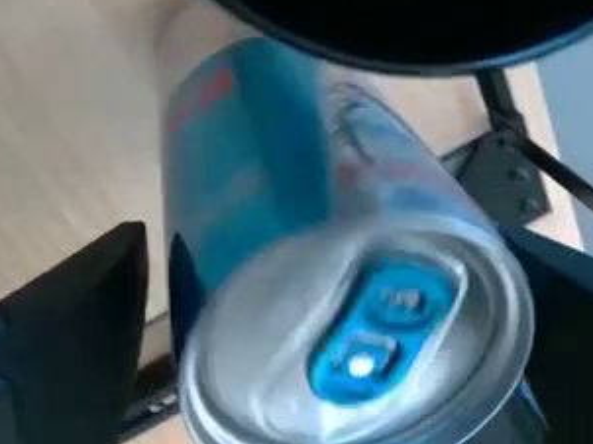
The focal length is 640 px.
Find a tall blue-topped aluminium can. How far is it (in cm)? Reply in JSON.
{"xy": [352, 307], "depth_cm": 8.1}
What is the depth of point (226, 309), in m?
0.080
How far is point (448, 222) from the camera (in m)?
0.078
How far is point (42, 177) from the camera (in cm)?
21.9
